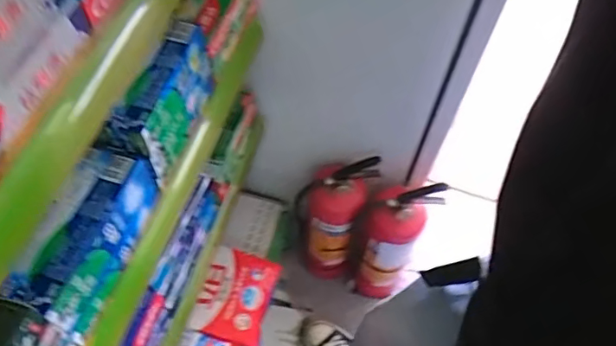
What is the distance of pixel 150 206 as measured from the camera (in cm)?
66.4

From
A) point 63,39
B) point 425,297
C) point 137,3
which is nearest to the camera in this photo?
point 63,39

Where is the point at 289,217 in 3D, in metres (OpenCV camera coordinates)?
(-0.052, 0.124, 1.475)

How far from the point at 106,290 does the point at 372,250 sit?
0.744m

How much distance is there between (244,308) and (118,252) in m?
0.634

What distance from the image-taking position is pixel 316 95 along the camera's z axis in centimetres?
110.5

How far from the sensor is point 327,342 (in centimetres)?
134.7

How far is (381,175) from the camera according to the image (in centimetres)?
114.7

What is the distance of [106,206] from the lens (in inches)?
23.48

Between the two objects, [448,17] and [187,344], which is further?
[187,344]

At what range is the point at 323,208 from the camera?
3.795 ft

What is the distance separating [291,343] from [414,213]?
521 mm

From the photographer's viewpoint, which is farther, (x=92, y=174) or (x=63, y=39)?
(x=92, y=174)

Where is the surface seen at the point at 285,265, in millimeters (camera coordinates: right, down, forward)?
(-61, 257, 1467)

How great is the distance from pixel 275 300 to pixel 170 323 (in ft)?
1.889

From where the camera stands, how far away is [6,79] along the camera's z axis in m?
0.371

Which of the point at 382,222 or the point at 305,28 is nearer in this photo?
the point at 305,28

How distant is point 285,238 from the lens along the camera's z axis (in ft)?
4.829

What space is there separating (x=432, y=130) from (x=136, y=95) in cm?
63.7

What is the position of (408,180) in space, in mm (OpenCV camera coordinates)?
(221, 16, 1162)

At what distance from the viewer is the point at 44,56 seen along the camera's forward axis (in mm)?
404

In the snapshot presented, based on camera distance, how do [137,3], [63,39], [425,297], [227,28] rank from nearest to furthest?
[63,39] < [137,3] < [425,297] < [227,28]

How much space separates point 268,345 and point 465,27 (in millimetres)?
935
